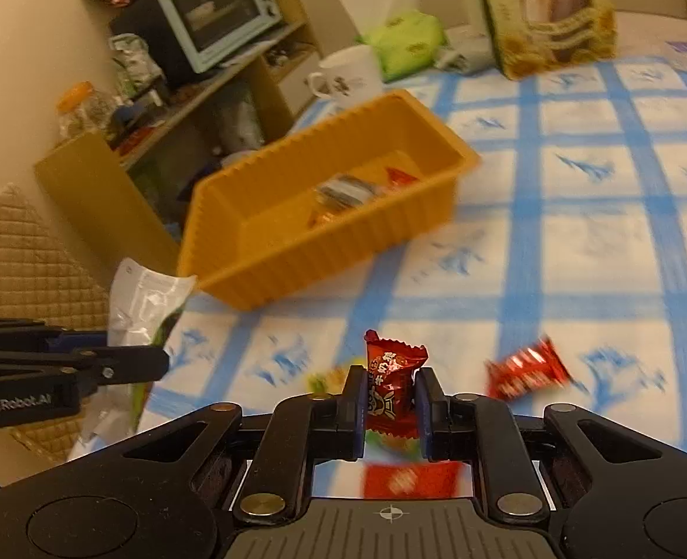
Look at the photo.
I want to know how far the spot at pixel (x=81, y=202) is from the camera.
96.2 cm
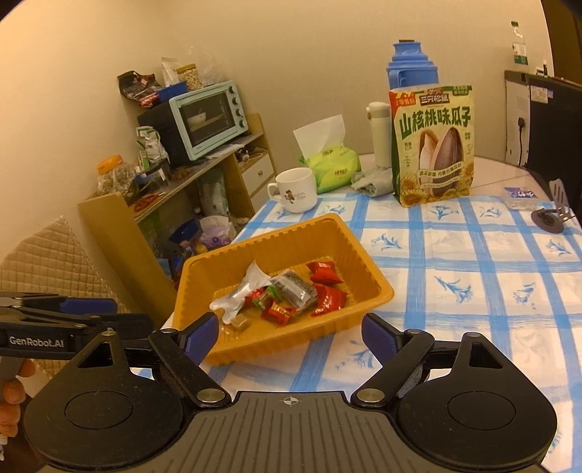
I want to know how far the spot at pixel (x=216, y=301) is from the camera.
39.8 cm
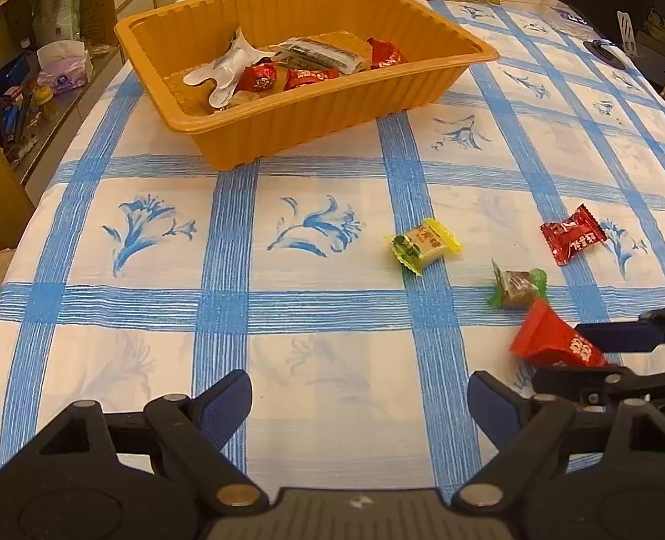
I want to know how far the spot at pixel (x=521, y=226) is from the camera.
27.6 cm
